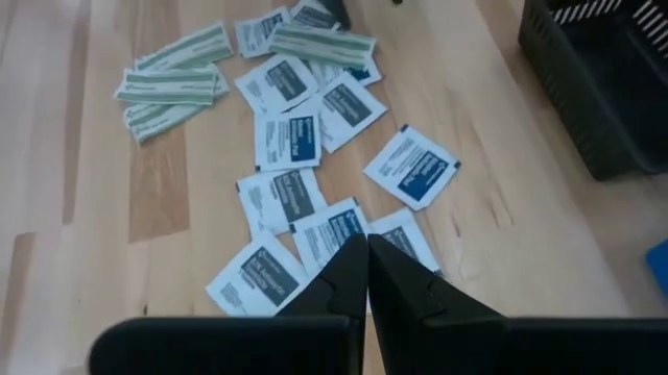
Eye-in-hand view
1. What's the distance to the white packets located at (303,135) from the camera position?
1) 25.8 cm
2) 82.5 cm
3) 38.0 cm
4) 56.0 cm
1
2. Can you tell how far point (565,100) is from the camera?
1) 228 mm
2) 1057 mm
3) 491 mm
1
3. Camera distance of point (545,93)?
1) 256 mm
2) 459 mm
1
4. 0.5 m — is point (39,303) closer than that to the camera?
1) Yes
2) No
1
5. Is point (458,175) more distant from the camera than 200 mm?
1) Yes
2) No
1
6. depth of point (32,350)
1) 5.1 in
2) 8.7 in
2
